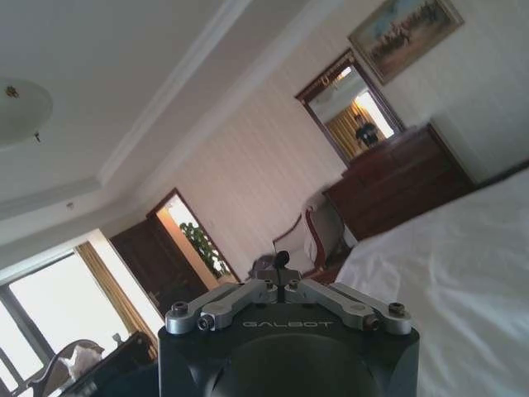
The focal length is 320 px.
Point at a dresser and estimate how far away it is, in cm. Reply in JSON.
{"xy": [410, 174], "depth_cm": 286.9}
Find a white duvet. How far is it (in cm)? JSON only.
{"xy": [455, 264], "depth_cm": 96.6}
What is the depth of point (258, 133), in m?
3.973
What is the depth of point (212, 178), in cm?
453.1
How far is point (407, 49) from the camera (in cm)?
296.8
